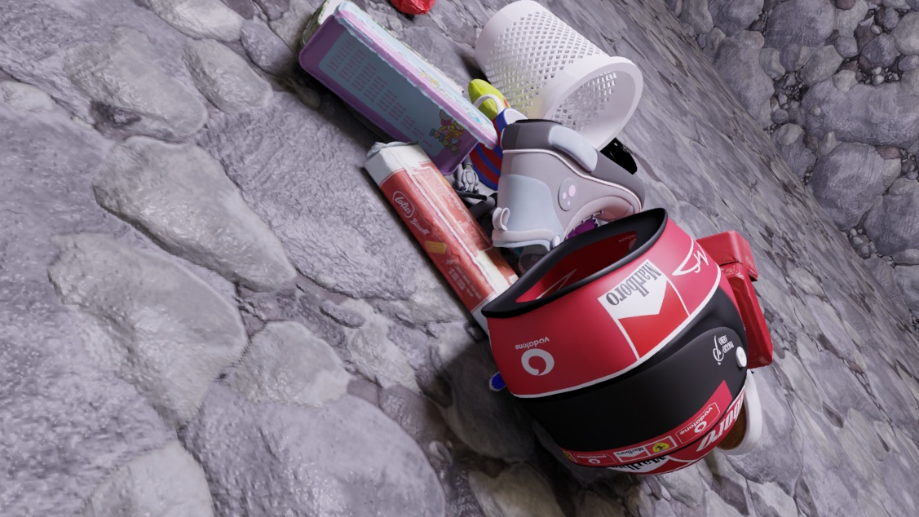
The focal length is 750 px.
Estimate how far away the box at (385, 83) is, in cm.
78.9
